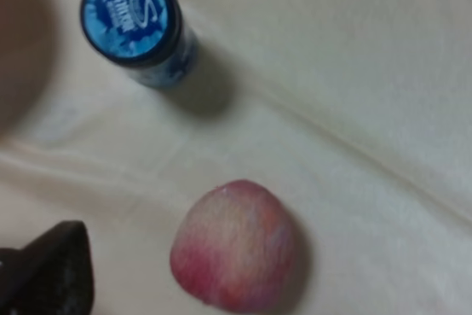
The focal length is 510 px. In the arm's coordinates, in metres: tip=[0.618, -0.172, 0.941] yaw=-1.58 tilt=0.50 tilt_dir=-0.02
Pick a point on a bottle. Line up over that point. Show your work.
Bottle: at (133, 18)
Where the gripper would land: (276, 210)
Error right in the picture ≈ -0.070 m
Error up in the picture ≈ 0.095 m
Picture right, in the arm's axes = (cos(yaw), sin(yaw)) = (cos(-1.58), sin(-1.58)) = (-0.009, -1.000)
Picture up, in the arm's axes = (-sin(yaw), cos(yaw)) = (1.000, -0.009)
Move = error right × picture right + error up × picture up = -0.070 × (-0.009, -1.000) + 0.095 × (1.000, -0.009) = (0.096, 0.069) m
Target = tip + move = (0.618, -0.172) + (0.096, 0.069) = (0.714, -0.103) m
Distance to move = √(0.096² + 0.069²) = 0.118 m
Lined up to begin with (within 0.02 m)? 0.118 ≥ 0.02, so no
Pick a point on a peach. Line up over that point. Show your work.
Peach: at (234, 246)
Where the gripper would land: (276, 210)
Error right in the picture ≈ -0.022 m
Error up in the picture ≈ -0.017 m
Picture right, in the arm's axes = (cos(yaw), sin(yaw)) = (cos(-1.58), sin(-1.58)) = (-0.009, -1.000)
Picture up, in the arm's axes = (-sin(yaw), cos(yaw)) = (1.000, -0.009)
Move = error right × picture right + error up × picture up = -0.022 × (-0.009, -1.000) + (-0.017) × (1.000, -0.009) = (-0.017, 0.022) m
Target = tip + move = (0.618, -0.172) + (-0.017, 0.022) = (0.601, -0.150) m
Distance to move = √((-0.017)² + 0.022²) = 0.028 m
Lined up to begin with (within 0.02 m)? 0.028 ≥ 0.02, so no
